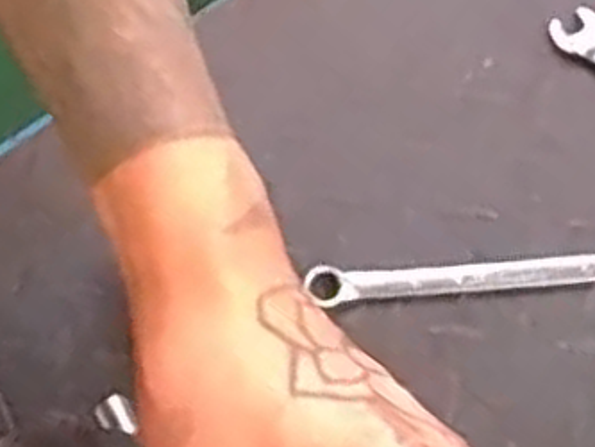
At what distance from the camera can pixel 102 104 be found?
0.322 metres

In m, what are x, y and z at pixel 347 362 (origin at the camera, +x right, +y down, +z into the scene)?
(0.013, 0.036, 0.321)

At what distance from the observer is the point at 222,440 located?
0.307 m

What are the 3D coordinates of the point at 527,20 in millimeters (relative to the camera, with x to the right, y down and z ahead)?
(109, -96, 578)

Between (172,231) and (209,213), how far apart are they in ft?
0.035

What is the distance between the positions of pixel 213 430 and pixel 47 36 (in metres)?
0.112

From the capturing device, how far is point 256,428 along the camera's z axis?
30.6 cm

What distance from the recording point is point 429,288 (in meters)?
0.535

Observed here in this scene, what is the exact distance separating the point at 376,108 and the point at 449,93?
3.6cm

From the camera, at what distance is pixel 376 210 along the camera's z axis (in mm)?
541

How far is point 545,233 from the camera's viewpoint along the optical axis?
54.3cm

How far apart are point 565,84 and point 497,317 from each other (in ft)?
0.390

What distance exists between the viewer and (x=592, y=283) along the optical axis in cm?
53.6

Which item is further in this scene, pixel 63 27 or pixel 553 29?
pixel 553 29

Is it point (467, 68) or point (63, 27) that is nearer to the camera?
point (63, 27)

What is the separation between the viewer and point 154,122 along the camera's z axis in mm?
318

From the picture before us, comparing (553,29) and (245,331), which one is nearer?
(245,331)

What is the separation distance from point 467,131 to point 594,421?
14.2 centimetres

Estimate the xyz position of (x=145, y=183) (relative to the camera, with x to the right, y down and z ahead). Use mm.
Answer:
(-39, -10, 318)

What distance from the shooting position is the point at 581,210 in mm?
546

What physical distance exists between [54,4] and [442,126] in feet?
0.884
